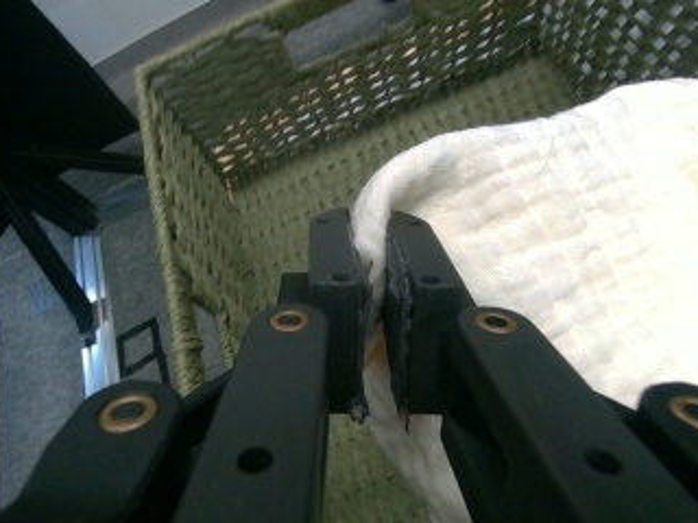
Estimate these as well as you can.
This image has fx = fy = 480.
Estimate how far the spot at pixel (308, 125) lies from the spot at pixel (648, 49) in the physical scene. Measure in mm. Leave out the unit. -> 209
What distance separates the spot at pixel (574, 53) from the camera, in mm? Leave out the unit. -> 304
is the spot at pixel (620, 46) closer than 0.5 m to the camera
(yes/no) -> Yes.
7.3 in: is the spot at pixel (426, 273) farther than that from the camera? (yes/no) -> No.
